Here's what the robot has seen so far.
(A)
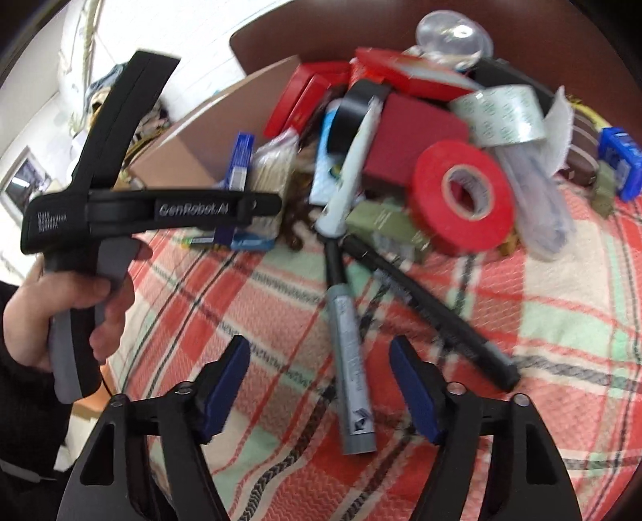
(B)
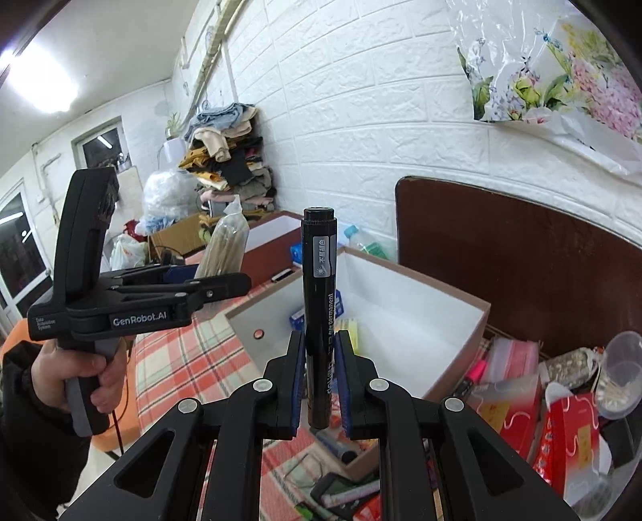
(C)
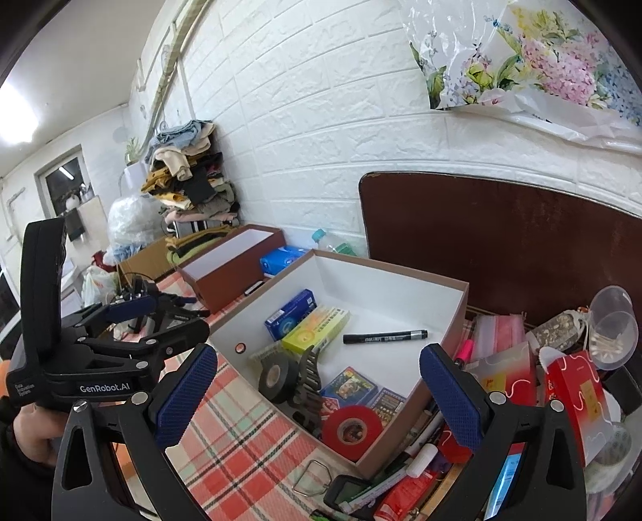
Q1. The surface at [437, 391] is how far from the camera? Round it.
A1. ~9 centimetres

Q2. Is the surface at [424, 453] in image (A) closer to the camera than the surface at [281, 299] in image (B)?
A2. yes

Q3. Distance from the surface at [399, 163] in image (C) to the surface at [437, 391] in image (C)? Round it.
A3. ~36 centimetres

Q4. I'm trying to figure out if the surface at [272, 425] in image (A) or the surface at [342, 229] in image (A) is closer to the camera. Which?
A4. the surface at [272, 425] in image (A)

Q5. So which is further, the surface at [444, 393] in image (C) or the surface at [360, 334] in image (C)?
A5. the surface at [360, 334] in image (C)

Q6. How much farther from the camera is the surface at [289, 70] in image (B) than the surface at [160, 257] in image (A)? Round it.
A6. 15 centimetres

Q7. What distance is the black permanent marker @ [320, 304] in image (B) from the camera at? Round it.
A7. ~10 centimetres

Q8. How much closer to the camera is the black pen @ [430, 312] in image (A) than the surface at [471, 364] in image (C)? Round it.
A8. 15 centimetres

